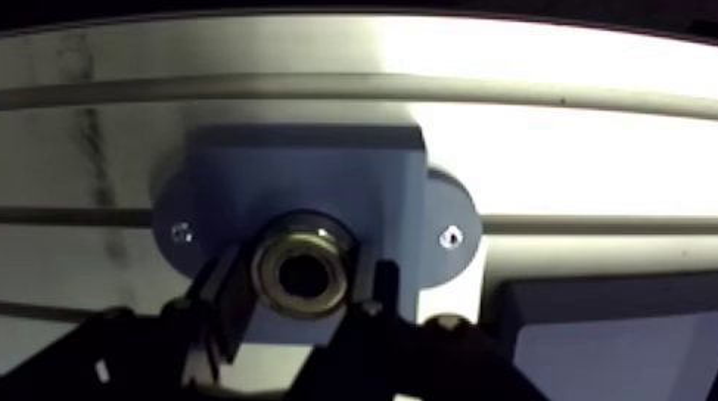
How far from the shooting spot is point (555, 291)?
0.670ft

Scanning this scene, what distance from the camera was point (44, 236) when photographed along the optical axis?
213 mm

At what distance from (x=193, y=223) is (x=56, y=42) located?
8.5 centimetres

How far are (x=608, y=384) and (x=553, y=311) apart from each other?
0.07 metres

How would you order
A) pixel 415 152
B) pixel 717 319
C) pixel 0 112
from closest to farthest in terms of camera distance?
pixel 415 152, pixel 0 112, pixel 717 319

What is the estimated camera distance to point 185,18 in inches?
6.97

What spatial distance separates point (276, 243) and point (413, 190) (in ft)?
0.15

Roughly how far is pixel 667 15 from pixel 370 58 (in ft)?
3.72

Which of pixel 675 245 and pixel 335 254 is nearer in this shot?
pixel 335 254

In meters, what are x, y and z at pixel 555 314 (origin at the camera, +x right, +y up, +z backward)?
(0.069, -0.041, -0.189)

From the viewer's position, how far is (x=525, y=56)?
178 millimetres

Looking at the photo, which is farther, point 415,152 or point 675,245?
point 675,245

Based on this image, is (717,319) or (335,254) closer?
(335,254)

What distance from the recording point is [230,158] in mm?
170

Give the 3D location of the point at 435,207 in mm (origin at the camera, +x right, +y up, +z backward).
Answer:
(26, -2, -192)

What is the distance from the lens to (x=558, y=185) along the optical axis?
0.20 metres

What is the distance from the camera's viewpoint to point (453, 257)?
198 millimetres

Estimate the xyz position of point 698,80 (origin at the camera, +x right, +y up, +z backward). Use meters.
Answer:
(0.124, 0.045, -0.177)

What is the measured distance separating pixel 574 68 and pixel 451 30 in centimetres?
4.4

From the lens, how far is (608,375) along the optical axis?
0.23 m

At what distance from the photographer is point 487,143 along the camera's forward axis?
191 mm

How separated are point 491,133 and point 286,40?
2.98 inches

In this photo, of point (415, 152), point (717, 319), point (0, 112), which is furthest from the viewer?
point (717, 319)
